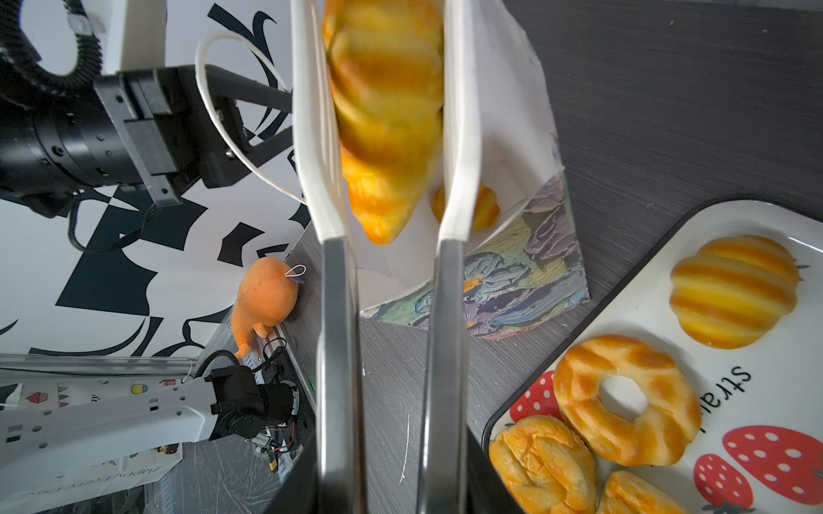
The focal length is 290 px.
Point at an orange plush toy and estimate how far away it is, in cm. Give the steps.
Pixel: (267, 298)
Edge pixels: (238, 289), (277, 324)
Size in the image = sqrt((277 - 238)^2 + (324 - 289)^2) = 52 px
Physical size ≈ 9.3 cm
Depth = focal length * physical size / size in the image = 290 * 9.3 / 52 = 51.9 cm
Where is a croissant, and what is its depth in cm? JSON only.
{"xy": [382, 112], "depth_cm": 8.8}
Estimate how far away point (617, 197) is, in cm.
32.0
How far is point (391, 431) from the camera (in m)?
0.40
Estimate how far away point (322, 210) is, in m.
0.07
